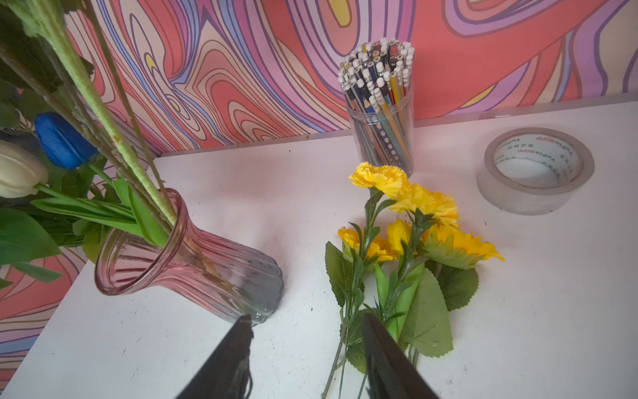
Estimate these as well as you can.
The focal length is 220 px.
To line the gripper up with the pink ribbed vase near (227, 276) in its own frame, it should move 10.1 cm to the left and 11.3 cm down.
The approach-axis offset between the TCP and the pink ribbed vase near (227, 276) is 14.2 cm.
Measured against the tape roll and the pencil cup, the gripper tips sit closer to the pencil cup.
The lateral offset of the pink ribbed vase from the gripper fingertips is 10.1 cm to the left.
